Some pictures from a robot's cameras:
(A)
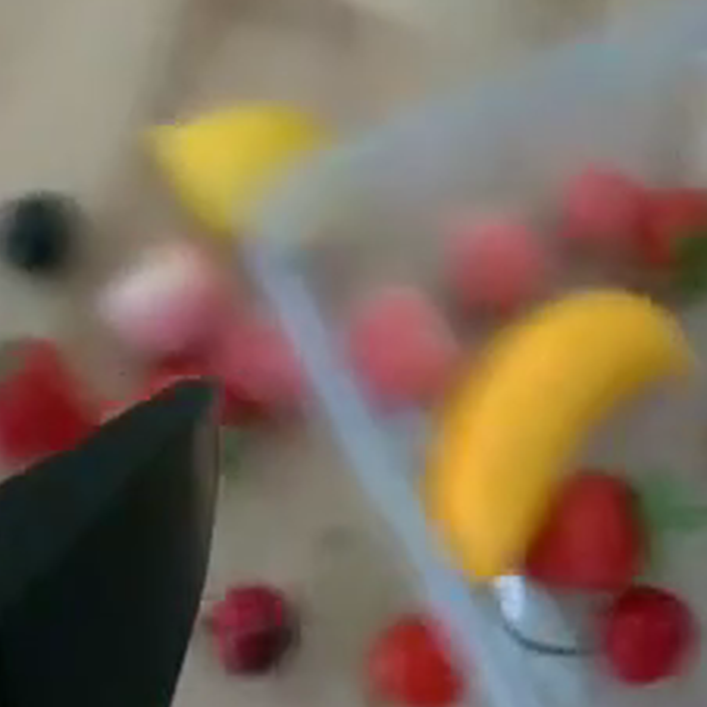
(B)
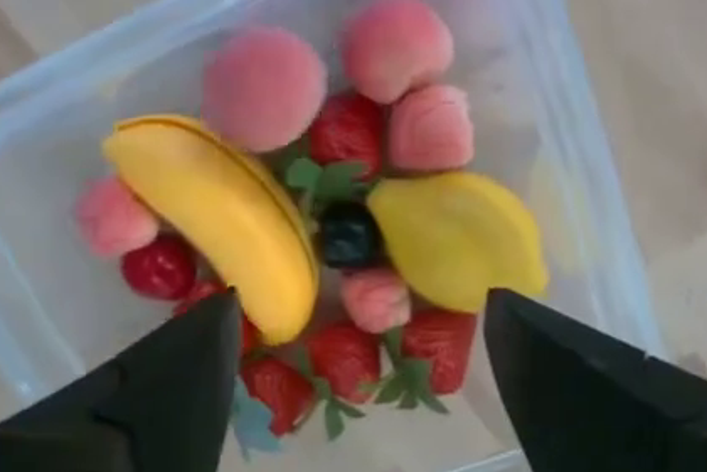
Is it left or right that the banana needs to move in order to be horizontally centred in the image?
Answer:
right
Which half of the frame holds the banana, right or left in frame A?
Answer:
right
